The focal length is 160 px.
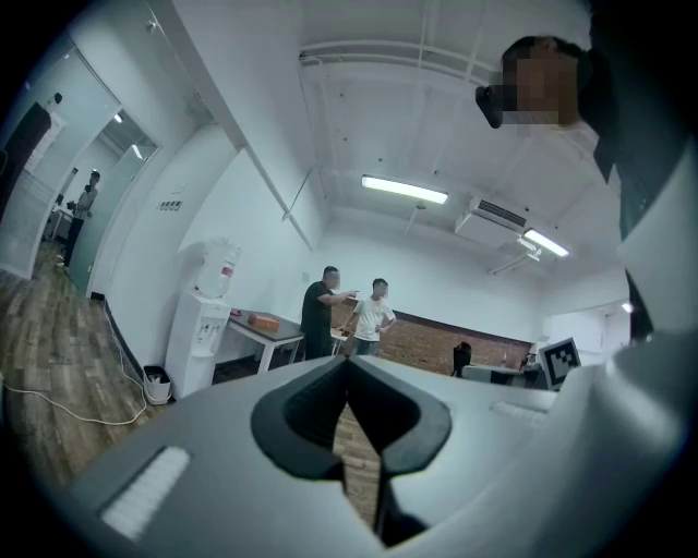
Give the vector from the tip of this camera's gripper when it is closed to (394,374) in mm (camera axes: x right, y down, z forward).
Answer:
(19, -1, -31)

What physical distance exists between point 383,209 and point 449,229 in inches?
51.97

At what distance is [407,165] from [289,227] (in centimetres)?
191.6

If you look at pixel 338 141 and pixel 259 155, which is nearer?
pixel 259 155

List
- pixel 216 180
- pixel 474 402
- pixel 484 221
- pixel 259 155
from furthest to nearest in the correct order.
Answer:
1. pixel 484 221
2. pixel 259 155
3. pixel 216 180
4. pixel 474 402

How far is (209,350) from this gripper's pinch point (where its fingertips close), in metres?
1.34

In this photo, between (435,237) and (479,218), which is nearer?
(479,218)

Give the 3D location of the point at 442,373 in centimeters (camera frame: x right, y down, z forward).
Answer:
(179.9, 177.2, 252.3)

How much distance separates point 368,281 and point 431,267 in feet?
4.14

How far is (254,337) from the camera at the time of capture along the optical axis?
1050mm

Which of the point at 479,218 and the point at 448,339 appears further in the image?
the point at 448,339

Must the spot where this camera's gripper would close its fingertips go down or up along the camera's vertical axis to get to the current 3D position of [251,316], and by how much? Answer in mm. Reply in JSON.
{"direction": "down", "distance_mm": 269}

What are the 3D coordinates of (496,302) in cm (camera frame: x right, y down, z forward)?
(311.8, 51.9, 265.2)

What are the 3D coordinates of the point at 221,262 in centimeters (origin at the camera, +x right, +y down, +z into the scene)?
(-83.8, -10.3, 98.0)

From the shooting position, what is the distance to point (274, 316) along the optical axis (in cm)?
205.6

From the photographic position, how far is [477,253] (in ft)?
9.56

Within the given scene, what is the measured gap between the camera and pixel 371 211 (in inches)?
115.81

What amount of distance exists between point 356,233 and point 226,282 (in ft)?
8.62

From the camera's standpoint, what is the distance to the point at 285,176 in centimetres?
165.4

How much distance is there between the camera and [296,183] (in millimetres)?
1917

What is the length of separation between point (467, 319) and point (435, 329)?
669 mm

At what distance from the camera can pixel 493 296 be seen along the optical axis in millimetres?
2686

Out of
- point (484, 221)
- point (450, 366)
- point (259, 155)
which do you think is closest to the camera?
point (259, 155)

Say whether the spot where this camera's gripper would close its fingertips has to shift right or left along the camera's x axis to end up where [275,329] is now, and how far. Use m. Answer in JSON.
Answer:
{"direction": "left", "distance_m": 0.602}

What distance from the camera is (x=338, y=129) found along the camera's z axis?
179.7 cm

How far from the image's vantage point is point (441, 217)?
2599 mm

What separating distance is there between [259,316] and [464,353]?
2.71 metres
